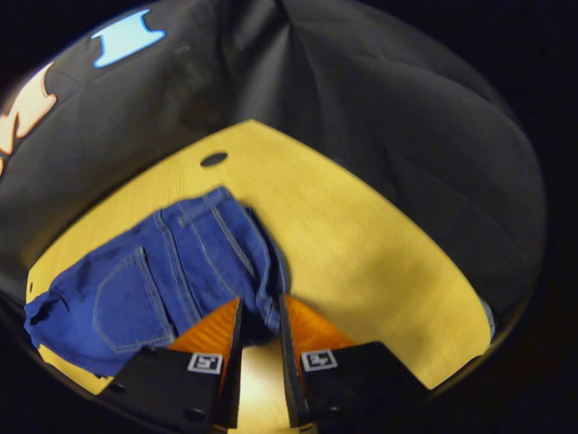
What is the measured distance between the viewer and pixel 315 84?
40.3cm

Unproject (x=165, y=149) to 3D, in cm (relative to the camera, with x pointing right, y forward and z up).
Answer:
(-26.3, 33.4, 17.3)

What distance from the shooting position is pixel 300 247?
182 mm

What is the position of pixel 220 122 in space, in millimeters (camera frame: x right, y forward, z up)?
(-145, 367, 246)

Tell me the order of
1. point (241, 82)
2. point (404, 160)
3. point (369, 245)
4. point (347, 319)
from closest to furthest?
point (347, 319) → point (369, 245) → point (241, 82) → point (404, 160)

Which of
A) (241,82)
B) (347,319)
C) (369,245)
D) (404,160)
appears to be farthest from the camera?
(404,160)

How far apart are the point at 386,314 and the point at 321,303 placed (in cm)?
6.0

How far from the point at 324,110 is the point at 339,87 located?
10.4 centimetres

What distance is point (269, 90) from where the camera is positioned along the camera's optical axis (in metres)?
0.360

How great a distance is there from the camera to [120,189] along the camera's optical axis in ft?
1.045

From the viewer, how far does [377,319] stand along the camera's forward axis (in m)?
0.126

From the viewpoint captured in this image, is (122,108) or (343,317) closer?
(343,317)

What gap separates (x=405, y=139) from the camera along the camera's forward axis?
0.392m

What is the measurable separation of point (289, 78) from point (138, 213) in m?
0.476

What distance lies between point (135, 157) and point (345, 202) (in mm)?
418

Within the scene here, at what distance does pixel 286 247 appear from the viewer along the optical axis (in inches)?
7.24

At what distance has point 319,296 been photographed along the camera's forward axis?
5.83 inches

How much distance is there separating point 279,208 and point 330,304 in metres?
0.130

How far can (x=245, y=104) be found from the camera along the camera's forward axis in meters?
0.364

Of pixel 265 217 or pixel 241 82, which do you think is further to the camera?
pixel 241 82

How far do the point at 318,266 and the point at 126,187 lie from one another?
43.7 centimetres

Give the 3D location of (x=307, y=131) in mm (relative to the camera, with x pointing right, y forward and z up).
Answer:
(64, 516, 285)

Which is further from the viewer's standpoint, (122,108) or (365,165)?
(365,165)
